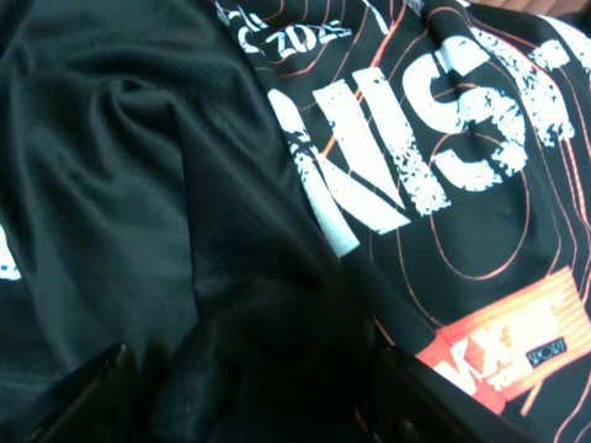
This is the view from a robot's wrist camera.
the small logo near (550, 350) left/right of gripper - Right
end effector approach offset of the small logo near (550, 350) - 0.6in
